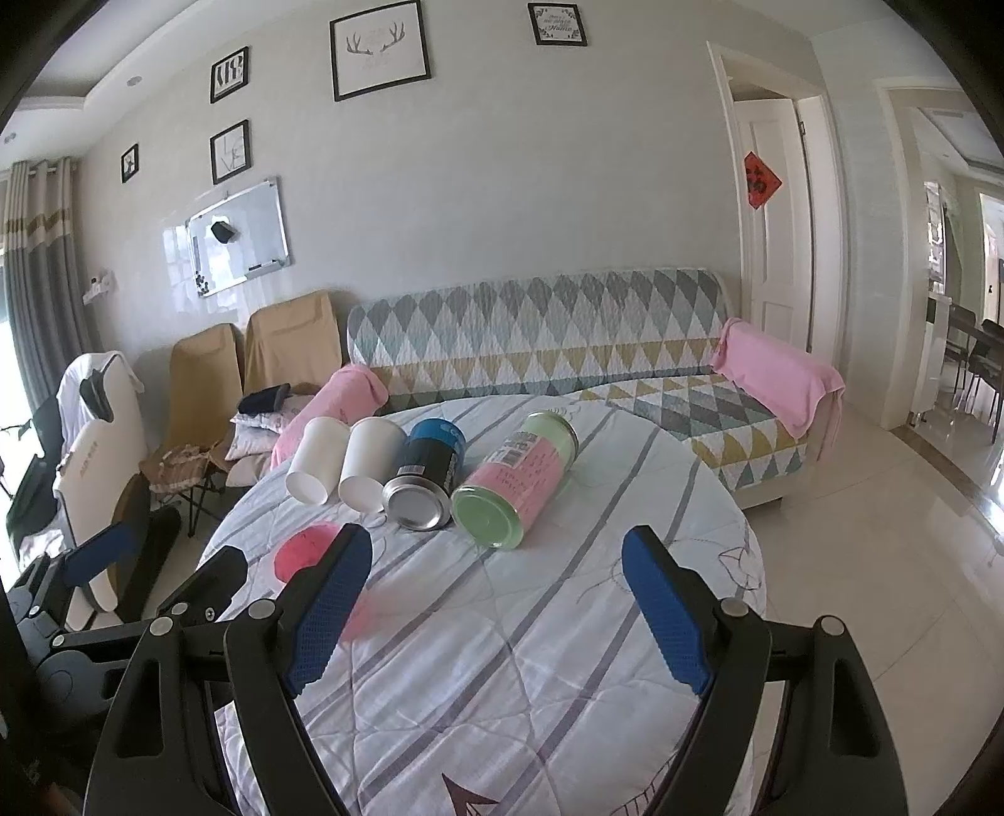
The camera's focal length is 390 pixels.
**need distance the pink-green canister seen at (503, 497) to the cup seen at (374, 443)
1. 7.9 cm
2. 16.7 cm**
2

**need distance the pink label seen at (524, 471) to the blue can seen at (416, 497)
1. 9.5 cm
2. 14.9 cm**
1

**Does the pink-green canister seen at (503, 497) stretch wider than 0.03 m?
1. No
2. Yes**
2

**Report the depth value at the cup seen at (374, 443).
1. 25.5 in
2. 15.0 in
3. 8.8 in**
2

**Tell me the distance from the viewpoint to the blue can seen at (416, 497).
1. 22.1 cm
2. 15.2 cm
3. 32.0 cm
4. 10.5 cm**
3

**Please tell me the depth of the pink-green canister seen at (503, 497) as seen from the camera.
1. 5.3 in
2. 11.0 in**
2

